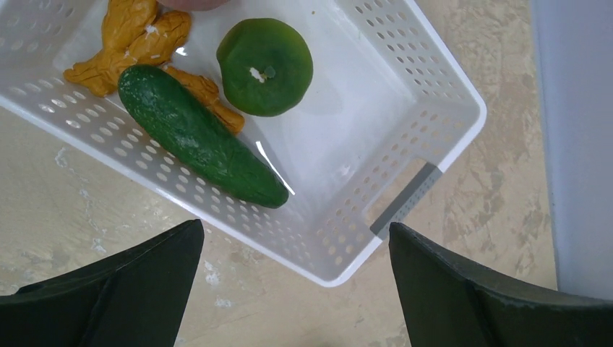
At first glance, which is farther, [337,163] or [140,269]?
[337,163]

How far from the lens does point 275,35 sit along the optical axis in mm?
218

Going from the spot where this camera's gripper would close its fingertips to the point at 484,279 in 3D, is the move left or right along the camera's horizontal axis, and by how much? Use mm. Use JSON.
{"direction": "right", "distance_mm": 52}

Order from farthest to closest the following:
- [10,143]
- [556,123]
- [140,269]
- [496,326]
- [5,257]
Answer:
[556,123], [5,257], [10,143], [140,269], [496,326]

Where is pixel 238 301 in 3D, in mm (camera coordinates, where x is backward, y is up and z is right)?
(-359, -146, -83)

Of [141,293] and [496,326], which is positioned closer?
[496,326]

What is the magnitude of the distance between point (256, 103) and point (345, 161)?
0.132m

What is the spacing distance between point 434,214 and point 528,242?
203 mm

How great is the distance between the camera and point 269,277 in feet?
1.180

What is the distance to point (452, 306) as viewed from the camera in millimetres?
82

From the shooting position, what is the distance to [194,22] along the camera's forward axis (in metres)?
0.245

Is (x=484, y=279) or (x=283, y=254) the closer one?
(x=484, y=279)

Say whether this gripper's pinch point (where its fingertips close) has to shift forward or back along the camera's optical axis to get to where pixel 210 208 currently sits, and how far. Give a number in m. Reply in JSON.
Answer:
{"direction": "forward", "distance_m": 0.080}

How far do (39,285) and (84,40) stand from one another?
0.728 feet

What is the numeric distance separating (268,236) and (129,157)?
0.122 metres

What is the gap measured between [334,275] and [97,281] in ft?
0.739

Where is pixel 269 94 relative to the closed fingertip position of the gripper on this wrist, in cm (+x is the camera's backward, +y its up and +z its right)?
(-8.1, 8.4, -2.3)

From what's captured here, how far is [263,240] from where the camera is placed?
0.252 m

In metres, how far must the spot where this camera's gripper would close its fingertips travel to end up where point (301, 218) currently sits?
0.193

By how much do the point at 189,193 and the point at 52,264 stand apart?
17.6 cm

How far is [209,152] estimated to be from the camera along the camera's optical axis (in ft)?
0.754

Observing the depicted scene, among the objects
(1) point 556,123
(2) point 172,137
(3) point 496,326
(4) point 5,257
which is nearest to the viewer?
(3) point 496,326

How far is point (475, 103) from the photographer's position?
0.257 m

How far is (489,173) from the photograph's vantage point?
1.330ft

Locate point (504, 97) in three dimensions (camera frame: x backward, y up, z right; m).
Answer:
(-0.368, 0.092, 0.231)

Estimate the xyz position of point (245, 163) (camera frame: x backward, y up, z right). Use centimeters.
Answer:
(-25.2, 0.9, -5.3)

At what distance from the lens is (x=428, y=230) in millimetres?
408
